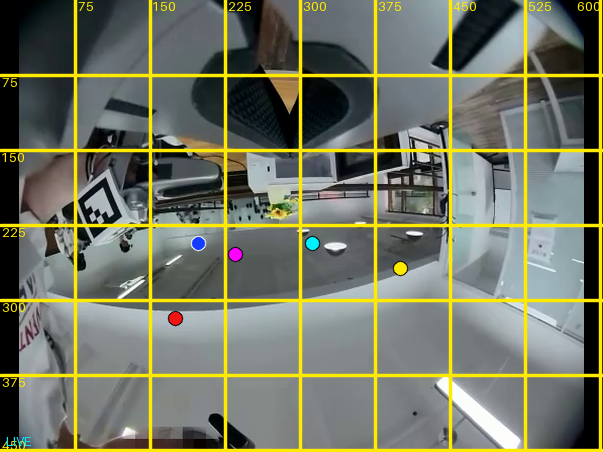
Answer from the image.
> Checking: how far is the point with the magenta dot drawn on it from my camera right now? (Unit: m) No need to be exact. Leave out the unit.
5.8
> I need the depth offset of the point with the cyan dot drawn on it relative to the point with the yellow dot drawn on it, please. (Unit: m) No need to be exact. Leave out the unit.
4.4
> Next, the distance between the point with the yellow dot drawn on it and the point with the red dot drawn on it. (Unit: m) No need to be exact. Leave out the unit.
3.0
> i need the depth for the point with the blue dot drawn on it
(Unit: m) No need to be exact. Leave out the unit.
5.3
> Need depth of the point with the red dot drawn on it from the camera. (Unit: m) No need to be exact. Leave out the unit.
1.2
